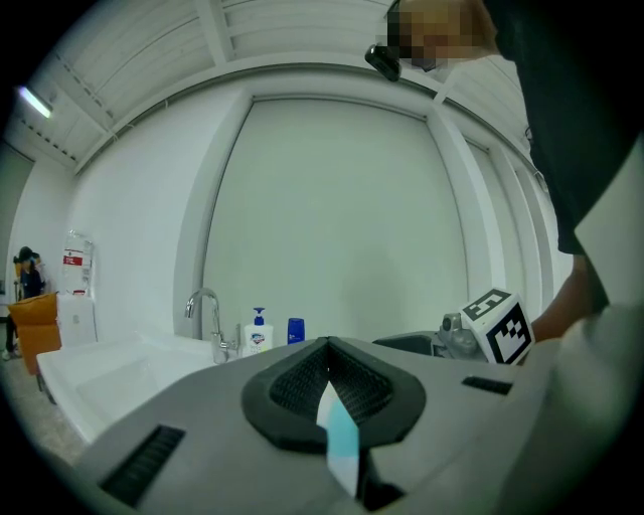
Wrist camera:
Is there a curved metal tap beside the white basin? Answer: Yes, a curved metal tap stands next to the white basin.
Which has the larger distance to the camera, the faucet @ x=216, y=324 or the surface at x=239, y=300? Answer: The surface at x=239, y=300.
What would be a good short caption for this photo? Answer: Gripper's view of a sink area
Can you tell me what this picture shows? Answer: A fisheye view over a gray gripper shows a white sink with a tap and bottles, a person on the right near a cube with black-and-white markers, and someone else in the background on the left.
